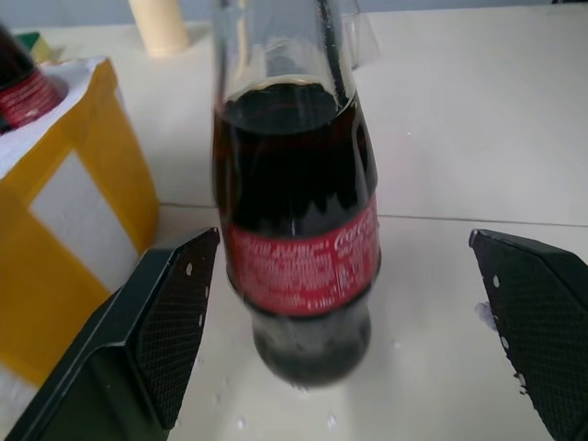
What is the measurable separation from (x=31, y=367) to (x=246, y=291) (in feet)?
0.333

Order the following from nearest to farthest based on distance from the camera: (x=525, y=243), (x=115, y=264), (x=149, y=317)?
1. (x=149, y=317)
2. (x=525, y=243)
3. (x=115, y=264)

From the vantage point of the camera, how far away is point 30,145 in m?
0.141

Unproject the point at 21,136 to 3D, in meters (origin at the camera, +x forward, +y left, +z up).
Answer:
(0.146, 0.110, 0.034)

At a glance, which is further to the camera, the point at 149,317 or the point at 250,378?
the point at 250,378

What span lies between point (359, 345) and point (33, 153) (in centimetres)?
16.5

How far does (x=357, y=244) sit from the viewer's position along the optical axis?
10.6 cm

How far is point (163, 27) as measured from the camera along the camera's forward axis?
17.97 inches

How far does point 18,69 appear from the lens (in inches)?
6.13

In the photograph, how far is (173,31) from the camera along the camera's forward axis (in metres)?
0.466

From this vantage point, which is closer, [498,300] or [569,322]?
[569,322]

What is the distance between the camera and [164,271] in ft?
0.230

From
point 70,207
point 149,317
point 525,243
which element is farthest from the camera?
point 70,207

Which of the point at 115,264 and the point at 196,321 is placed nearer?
the point at 196,321

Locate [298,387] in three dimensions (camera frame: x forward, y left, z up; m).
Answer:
(0.173, -0.004, -0.080)

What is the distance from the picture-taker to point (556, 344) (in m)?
0.068

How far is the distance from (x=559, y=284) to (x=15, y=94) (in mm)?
203

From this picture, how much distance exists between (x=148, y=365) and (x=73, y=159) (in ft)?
0.447

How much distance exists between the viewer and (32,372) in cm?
14.4

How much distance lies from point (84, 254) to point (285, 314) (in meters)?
0.115

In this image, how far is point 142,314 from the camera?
0.061 meters

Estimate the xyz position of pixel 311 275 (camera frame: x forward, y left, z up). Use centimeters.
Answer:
(10.3, -0.7, -1.6)
